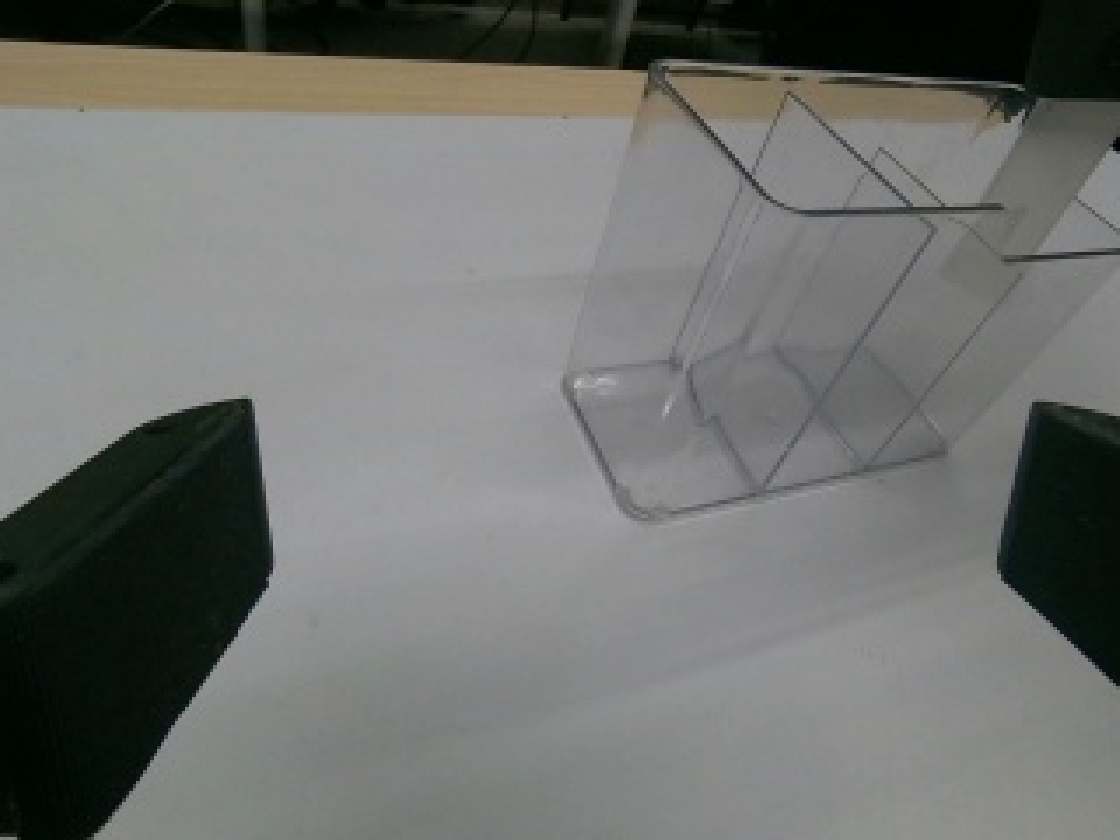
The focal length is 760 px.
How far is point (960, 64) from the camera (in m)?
1.05
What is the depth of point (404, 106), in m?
0.38
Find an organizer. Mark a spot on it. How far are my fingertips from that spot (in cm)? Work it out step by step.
Where the fingertips would meet: at (652, 433), depth ≈ 11.2 cm
Organizer: at (817, 316), depth ≈ 16.6 cm
Ahead = object depth - fingertip depth = 16.6 - 11.2 = 5.4 cm
Right of the fingertips ≈ 4.1 cm
Down from the fingertips ≈ -2.5 cm
Straight-line distance = sqrt(ahead^2 + right^2 + down^2) = sqrt(5.4^2 + 4.1^2 + (-2.5)^2) = 7.2 cm
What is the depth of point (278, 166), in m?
0.29
